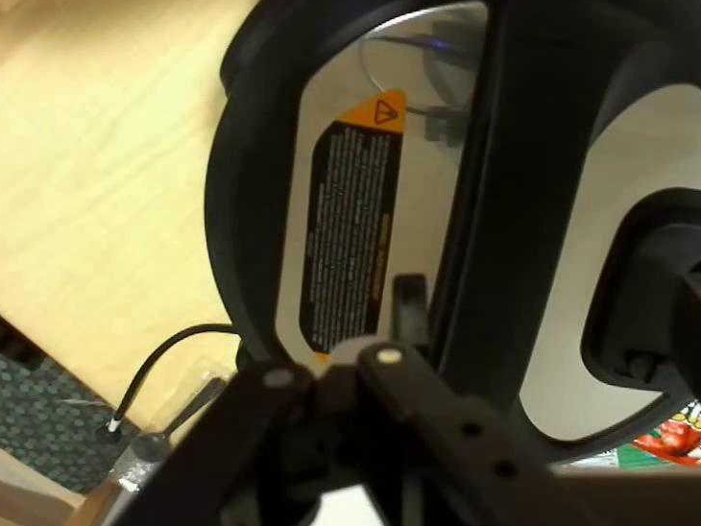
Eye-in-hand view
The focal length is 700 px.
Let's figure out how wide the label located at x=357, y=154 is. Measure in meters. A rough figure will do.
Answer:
0.04 meters.
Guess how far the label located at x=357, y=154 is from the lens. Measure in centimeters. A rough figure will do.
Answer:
29 centimeters.
